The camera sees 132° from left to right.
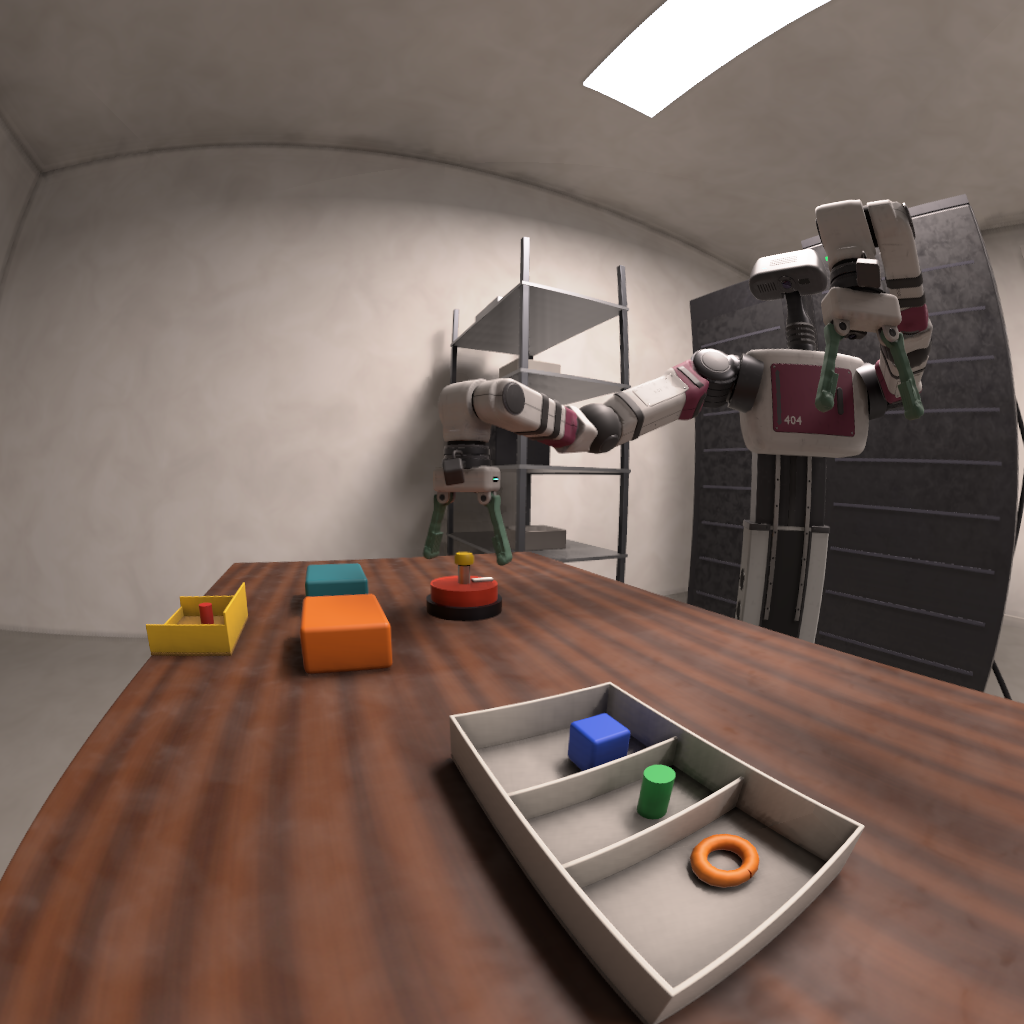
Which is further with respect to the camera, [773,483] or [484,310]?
[484,310]

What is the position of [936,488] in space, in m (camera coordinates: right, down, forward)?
(1.492, -0.083, 1.059)

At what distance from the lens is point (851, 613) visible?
4.537 ft

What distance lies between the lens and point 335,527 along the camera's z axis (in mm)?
2499

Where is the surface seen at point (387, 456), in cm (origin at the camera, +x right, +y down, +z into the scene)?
(-75.0, -33.4, 259.9)

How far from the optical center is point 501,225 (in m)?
2.763

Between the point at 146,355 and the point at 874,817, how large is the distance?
315.7 centimetres

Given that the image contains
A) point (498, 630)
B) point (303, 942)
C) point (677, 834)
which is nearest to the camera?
point (303, 942)

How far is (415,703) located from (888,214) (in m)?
0.679

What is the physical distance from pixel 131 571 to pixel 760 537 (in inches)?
119.78

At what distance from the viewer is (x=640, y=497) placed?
3424 mm

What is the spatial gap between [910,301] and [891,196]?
11.918ft

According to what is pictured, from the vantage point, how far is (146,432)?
6.420ft

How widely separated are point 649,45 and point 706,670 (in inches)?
108.73

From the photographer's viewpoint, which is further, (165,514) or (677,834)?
(165,514)

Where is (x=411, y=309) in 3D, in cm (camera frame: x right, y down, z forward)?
(-63.6, -128.1, 257.3)

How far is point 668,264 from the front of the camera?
3431mm

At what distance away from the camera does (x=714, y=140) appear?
201.5 centimetres

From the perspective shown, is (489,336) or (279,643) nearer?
(279,643)

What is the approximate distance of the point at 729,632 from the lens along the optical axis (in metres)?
0.518

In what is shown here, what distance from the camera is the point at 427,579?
81.7 cm

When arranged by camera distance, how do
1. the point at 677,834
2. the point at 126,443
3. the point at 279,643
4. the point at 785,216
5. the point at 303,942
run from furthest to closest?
1. the point at 785,216
2. the point at 126,443
3. the point at 279,643
4. the point at 677,834
5. the point at 303,942

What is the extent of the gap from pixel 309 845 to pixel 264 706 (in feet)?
0.564
